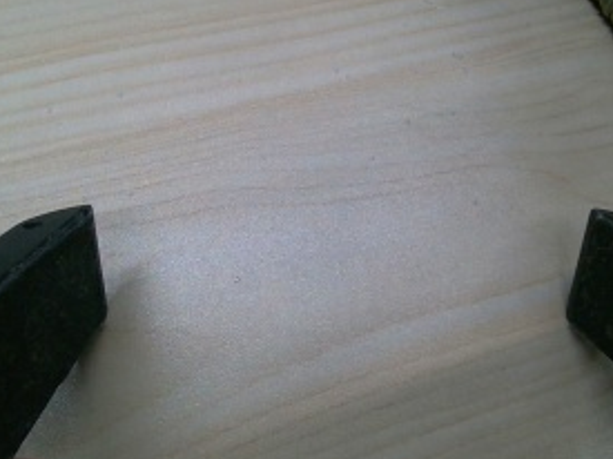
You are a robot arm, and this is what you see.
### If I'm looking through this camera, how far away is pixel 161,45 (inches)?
Pixel 161,45 sits 5.7in from the camera.

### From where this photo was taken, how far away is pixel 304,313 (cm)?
Looking through the camera, pixel 304,313 is about 11.7cm away.

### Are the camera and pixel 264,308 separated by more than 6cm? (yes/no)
yes

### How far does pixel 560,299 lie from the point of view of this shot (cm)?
The range from the camera to pixel 560,299 is 11.8cm.

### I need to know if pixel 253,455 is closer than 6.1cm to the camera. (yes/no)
no

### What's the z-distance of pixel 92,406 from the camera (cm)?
The depth of pixel 92,406 is 10.7cm.

